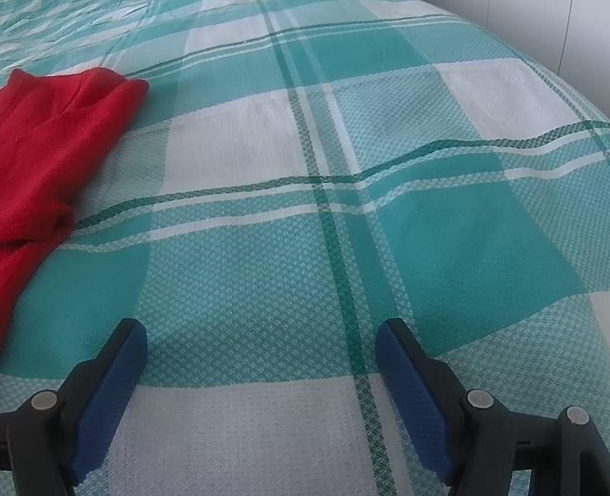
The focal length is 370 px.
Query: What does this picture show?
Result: It shows an open two-fingered gripper over a checked cloth, with some red fabric lying off to the left.
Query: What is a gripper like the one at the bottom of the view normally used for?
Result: It is used for grasping and picking up objects.
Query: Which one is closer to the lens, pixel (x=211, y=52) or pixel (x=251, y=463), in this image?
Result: pixel (x=251, y=463)
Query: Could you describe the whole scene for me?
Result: A teal and white checked cloth covers a broad, soft-looking surface that looks like a bed. A piece of red fabric lies on it at the left edge, and a pale panelled surface shows in the top right corner. Two dark gripper fingers with blue inner pads reach in from the bottom.
